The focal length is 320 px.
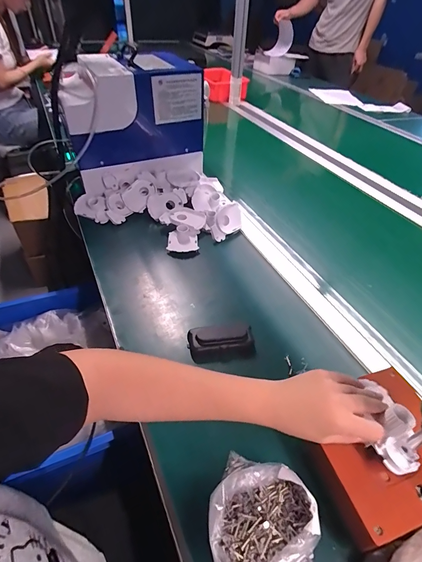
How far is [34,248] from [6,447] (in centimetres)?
132.3

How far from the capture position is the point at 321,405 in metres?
0.320

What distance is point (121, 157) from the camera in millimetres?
768

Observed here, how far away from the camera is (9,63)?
4.370ft

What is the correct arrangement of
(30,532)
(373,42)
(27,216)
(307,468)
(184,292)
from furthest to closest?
(373,42) > (27,216) > (184,292) > (307,468) > (30,532)

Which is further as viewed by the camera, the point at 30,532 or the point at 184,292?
the point at 184,292

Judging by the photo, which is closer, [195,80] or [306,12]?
[195,80]

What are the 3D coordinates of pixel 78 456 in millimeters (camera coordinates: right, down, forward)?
(-229, 304, 548)

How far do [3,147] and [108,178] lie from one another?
121.6 centimetres

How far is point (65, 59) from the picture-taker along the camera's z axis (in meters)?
0.594

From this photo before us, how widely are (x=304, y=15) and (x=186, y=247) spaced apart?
1.646 meters

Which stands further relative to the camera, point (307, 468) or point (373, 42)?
point (373, 42)

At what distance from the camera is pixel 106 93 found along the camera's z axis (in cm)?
64.4

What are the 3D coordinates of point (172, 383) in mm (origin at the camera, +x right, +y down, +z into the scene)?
(-42, 112, 347)

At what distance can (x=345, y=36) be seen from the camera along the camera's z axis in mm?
1622

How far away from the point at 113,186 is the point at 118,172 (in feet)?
0.118

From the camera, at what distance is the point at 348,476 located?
0.329 metres

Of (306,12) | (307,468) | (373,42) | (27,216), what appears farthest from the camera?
(373,42)

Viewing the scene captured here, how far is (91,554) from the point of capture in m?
0.400

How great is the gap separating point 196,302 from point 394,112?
141.1cm

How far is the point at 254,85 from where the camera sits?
1.785 metres

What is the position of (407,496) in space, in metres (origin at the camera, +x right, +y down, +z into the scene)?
(0.200, 0.220, 0.323)

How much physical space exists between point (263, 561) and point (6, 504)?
0.236 meters
